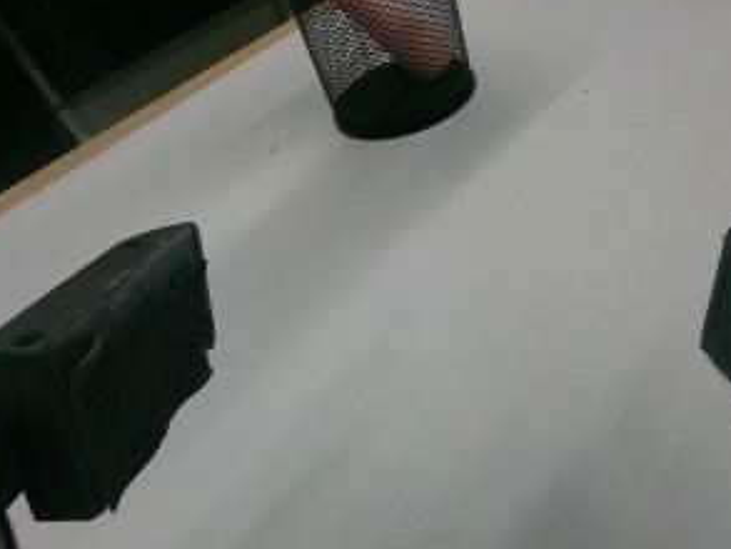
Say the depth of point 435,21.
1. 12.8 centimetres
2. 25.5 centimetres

2

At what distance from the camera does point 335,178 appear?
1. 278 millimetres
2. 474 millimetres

1

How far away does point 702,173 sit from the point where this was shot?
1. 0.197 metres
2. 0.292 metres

1

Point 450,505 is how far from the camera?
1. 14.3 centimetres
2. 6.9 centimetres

1

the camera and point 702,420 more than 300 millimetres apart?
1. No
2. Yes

1

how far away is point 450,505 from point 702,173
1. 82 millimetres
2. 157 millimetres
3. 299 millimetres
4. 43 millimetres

2

